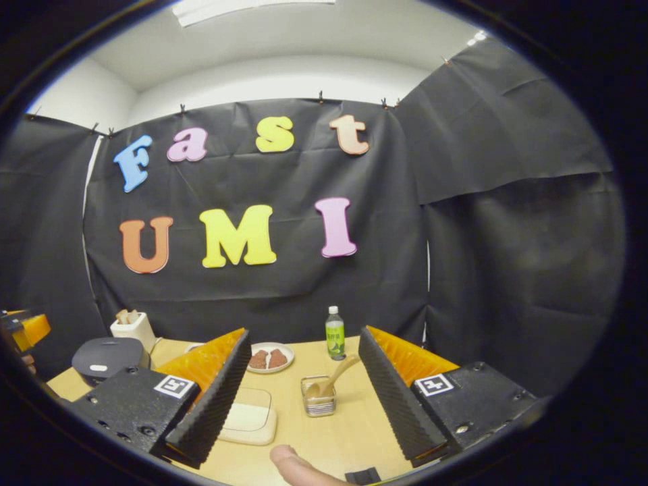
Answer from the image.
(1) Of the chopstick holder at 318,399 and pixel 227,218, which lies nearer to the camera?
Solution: The chopstick holder at 318,399
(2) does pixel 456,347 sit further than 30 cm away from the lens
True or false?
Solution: True
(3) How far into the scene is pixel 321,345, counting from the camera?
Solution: Around 75.9 cm
